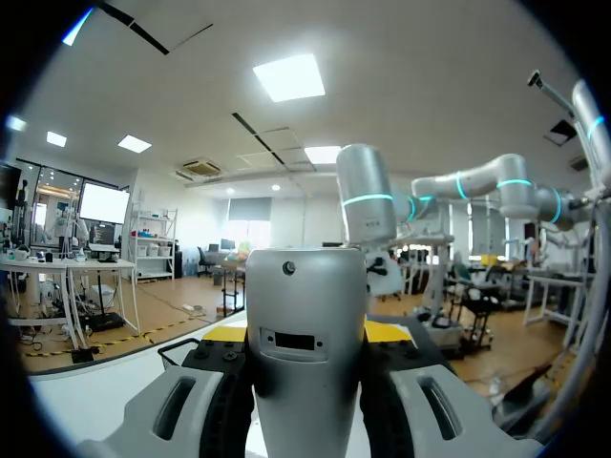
Of the two, the spot at pixel (381, 110) and the probe @ (306, 364), the farther is the spot at pixel (381, 110).
Between the spot at pixel (171, 163) and the spot at pixel (282, 360), the lens is nearest to the spot at pixel (282, 360).
Measured point to point, the probe @ (306, 364) and the spot at pixel (249, 135) are 124.5 inches apart.
Looking through the camera, the spot at pixel (397, 272) is about 13.2 inches away.
The distance from the spot at pixel (282, 360) to the spot at pixel (381, 110) is 101.7 inches.
Relative to the camera, the spot at pixel (249, 135) sits at a depth of 104.8 inches.
The estimated depth of the spot at pixel (331, 294) from the camera is 2.8 inches.
